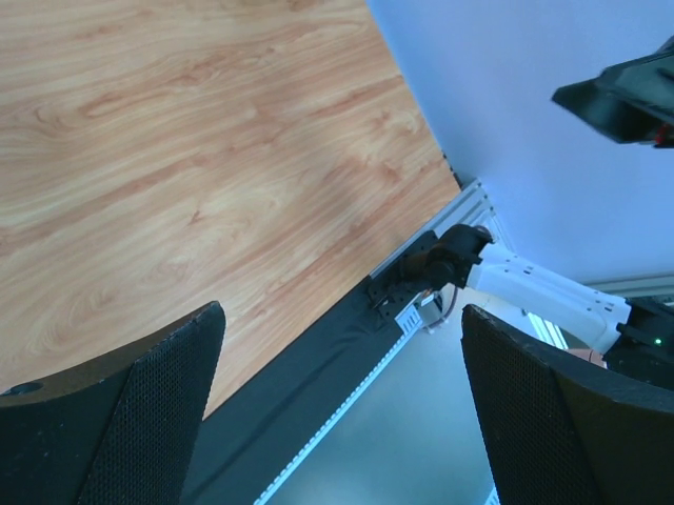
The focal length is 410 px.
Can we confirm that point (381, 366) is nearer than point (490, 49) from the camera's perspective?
Yes

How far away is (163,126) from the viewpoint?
1.636 feet

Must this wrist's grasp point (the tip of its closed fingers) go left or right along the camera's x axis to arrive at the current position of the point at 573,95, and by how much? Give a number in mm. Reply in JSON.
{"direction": "right", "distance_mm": 211}

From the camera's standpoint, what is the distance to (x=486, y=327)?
12.4 centimetres

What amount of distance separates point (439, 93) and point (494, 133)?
0.138 m

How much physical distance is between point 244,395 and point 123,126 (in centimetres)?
34.8

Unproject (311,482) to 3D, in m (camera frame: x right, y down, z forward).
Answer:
(-0.043, 0.296, 0.531)

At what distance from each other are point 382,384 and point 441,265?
0.671ft

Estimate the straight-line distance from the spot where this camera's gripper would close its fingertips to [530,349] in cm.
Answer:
6.8

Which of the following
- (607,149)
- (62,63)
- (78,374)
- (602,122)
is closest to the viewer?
(78,374)

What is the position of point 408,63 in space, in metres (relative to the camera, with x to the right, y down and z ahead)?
(0.131, -0.395, 0.840)

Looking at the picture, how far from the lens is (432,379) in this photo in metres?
0.696

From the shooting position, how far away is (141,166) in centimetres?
47.5

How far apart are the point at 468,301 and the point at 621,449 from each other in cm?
75.3

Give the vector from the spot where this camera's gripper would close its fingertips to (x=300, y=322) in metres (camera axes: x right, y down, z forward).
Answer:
(-0.059, 0.072, 0.420)

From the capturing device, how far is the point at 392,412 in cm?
63.1

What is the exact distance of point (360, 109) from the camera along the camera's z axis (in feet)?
2.325

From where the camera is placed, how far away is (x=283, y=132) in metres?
0.605

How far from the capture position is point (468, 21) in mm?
727

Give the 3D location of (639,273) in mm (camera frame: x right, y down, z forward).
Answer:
(564, 33, 775)

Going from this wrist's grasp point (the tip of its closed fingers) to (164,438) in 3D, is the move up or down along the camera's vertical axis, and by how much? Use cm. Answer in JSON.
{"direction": "down", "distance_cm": 2.5}

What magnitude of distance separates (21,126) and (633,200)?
2.921 ft

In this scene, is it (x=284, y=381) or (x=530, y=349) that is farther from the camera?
(x=284, y=381)

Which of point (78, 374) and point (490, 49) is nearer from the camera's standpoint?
point (78, 374)

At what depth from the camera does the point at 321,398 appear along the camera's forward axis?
56.2 cm

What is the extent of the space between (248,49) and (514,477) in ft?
2.063

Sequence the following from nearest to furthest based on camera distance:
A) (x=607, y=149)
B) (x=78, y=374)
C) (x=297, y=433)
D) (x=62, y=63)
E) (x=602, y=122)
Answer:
(x=78, y=374) < (x=602, y=122) < (x=62, y=63) < (x=297, y=433) < (x=607, y=149)
